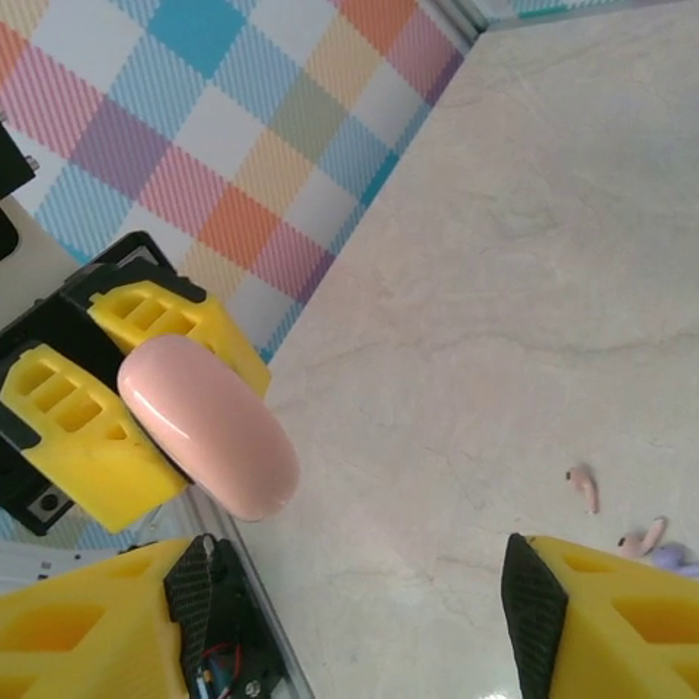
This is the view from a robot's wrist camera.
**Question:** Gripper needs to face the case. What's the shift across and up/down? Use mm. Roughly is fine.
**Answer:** Left 30 mm, up 7 mm.

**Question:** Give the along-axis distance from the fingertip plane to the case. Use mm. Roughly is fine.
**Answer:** 31 mm.

